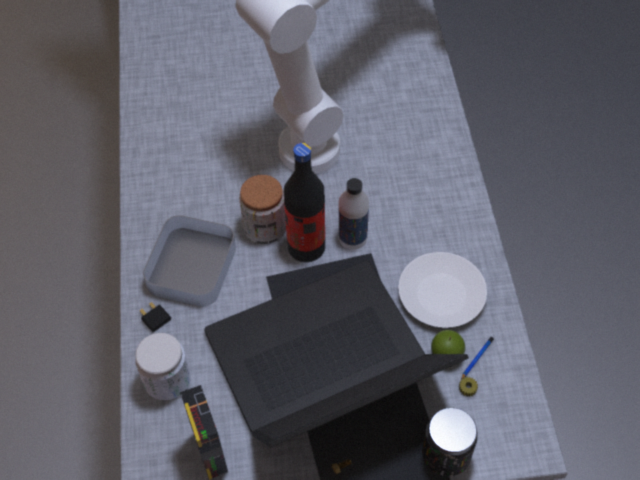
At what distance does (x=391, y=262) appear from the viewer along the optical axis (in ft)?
5.999

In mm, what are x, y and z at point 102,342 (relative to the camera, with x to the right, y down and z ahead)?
(-612, 288, 2603)

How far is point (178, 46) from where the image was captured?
217.7 centimetres

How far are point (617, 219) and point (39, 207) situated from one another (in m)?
1.777

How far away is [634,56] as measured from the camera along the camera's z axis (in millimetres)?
3208

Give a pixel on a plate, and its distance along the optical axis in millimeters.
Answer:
(442, 289), 1787 millimeters

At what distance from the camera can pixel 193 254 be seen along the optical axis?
6.042ft

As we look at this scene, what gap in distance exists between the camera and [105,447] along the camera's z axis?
7.965ft

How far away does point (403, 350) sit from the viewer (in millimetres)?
1704

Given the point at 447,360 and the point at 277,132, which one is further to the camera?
the point at 277,132

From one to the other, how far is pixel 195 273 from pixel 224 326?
0.141 meters

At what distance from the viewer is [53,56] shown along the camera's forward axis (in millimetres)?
3245

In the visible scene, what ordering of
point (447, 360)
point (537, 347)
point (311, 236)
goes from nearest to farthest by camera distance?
point (447, 360) → point (311, 236) → point (537, 347)

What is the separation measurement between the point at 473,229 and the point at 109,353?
1195mm

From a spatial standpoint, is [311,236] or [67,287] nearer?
[311,236]

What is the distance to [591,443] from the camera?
2.417 m

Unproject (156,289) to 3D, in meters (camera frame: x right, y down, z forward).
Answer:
(-0.312, 0.094, 1.767)

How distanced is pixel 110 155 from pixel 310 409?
5.404 feet
